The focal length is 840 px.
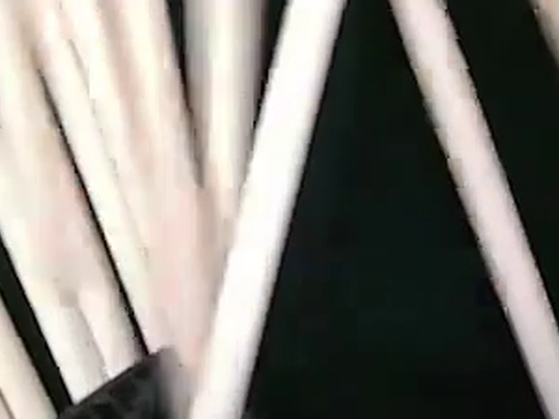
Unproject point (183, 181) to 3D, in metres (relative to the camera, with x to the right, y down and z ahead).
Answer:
(-0.013, -0.004, 0.116)

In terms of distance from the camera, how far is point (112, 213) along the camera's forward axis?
11.8 centimetres

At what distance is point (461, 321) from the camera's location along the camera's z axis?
0.122m

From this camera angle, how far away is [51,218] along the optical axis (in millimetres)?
118

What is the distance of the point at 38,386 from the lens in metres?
0.125

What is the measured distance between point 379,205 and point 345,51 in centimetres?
2.1

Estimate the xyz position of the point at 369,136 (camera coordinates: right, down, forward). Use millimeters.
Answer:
(12, -10, 114)

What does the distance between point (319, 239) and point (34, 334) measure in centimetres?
4.4

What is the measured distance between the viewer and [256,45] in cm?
11.0

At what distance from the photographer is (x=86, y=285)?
0.398 feet

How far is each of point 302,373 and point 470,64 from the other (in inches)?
1.96

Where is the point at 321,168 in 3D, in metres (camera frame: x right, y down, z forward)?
(0.006, -0.006, 0.116)

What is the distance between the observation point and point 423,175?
116 mm

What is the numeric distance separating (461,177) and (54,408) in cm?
6.9

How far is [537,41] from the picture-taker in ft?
0.363

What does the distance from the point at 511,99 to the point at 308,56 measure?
0.090 feet

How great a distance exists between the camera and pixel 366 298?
121mm

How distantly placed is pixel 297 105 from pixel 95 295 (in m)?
0.041
